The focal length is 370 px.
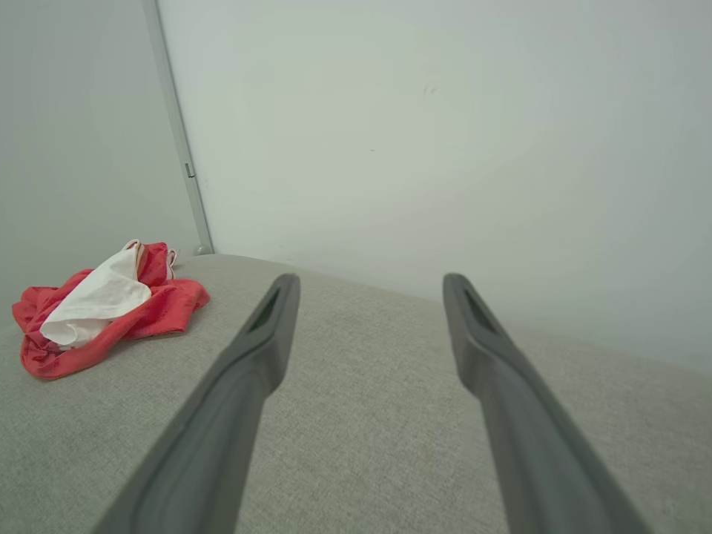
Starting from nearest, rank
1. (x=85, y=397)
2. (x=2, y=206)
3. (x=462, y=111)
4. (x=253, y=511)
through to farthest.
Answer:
(x=253, y=511) → (x=85, y=397) → (x=462, y=111) → (x=2, y=206)

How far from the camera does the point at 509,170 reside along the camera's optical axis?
0.51m

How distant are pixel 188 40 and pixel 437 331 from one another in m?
0.84

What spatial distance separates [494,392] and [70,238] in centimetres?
92.2

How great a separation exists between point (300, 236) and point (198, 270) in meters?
0.27

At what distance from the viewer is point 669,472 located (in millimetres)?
218

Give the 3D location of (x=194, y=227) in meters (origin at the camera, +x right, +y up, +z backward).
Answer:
(-0.430, 0.106, -0.976)

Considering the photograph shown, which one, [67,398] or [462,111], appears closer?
[67,398]

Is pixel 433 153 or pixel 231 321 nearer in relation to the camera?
pixel 231 321

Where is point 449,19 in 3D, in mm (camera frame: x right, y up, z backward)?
(131, 347, -492)

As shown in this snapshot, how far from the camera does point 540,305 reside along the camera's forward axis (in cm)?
55.3

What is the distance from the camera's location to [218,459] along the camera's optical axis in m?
0.06

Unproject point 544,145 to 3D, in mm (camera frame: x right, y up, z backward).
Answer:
(257, 165, -479)

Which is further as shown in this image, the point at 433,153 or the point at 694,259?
the point at 433,153

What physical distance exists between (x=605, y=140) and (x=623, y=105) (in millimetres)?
43

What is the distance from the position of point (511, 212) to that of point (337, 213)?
33.1 cm

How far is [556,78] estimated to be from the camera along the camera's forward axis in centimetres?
44.5

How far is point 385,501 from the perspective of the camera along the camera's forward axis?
0.21m

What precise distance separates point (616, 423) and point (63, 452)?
1.346 feet

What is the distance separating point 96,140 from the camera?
75.4 cm

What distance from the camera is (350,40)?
586 mm

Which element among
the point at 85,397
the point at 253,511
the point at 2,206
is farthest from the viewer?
the point at 2,206

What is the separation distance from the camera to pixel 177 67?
0.84m
